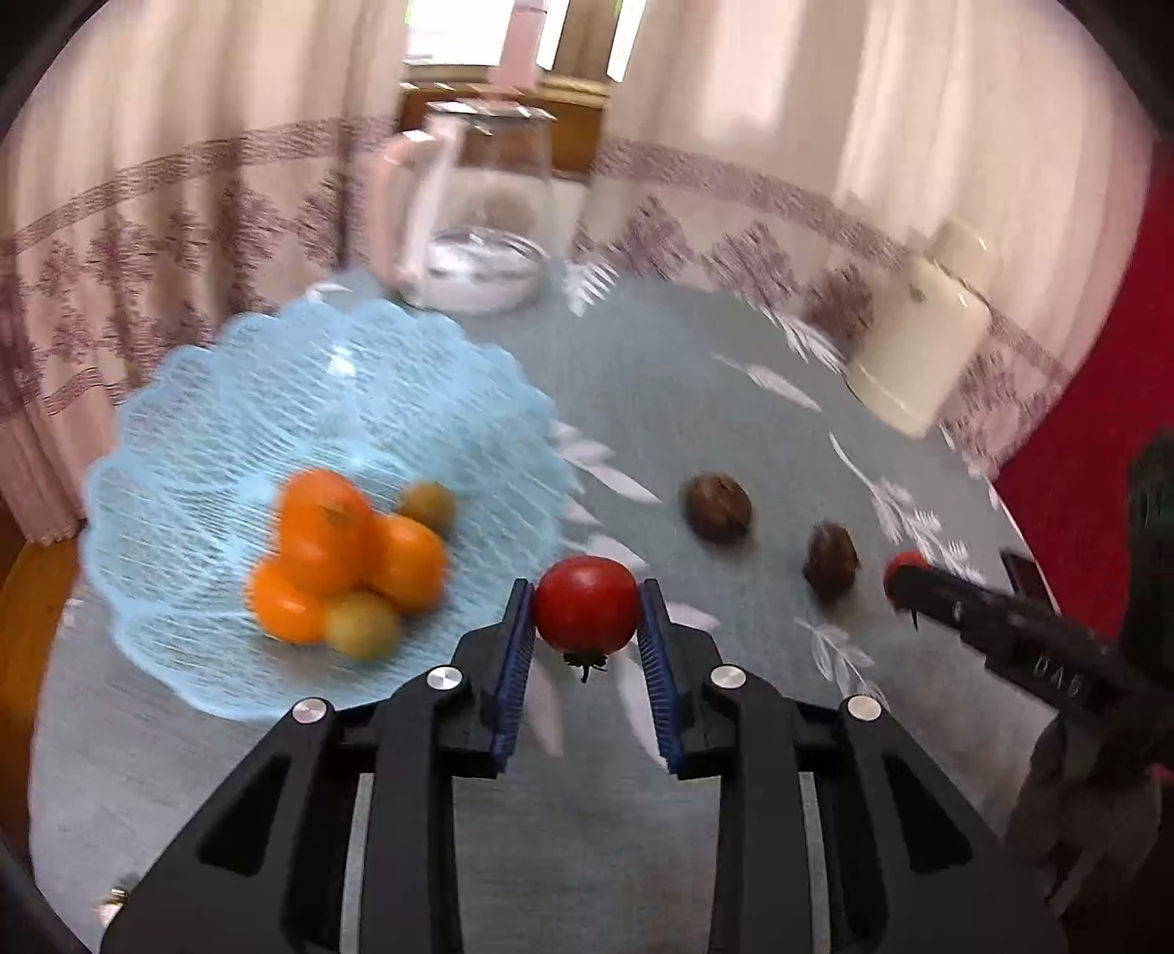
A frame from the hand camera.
In image pixels, stepping by dx = x of the cream flask minus x of the red tomato near (x=585, y=604) moves you which way, right or left?
[A] left
[B] right
B
Should a person facing the camera turn right to look at the cream flask?
[A] yes
[B] no
B
If the red tomato near (x=585, y=604) were moved to exactly where the cream flask is, would it look bigger in the photo?
[A] no
[B] yes
A
Applying a synthetic depth-of-field filter focused right near the lens, which would lose more detail, the cream flask or the red tomato near (x=585, y=604)?
[A] the red tomato
[B] the cream flask
B
